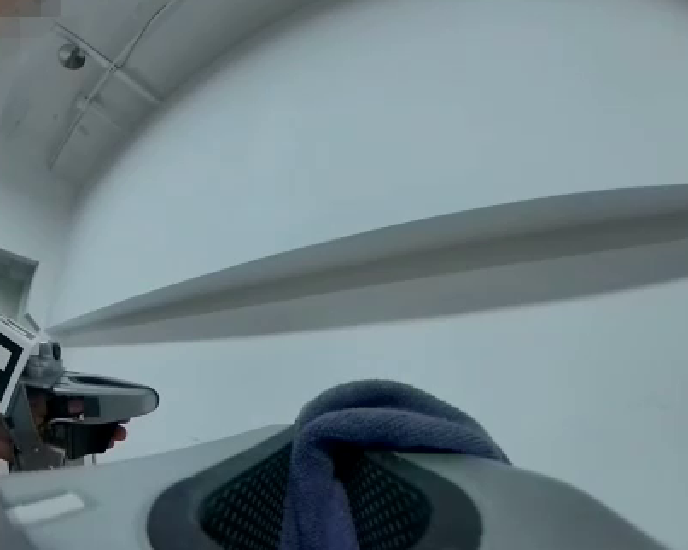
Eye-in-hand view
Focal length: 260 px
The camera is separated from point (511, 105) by 47.7 centimetres.
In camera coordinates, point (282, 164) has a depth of 66.4 centimetres.
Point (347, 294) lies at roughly 64.6 centimetres from the camera.
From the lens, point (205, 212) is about 73.6 centimetres away.
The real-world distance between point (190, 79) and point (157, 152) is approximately 75.6 centimetres.
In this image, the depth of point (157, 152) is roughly 111.7 centimetres.
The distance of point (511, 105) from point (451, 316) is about 49.6 centimetres.
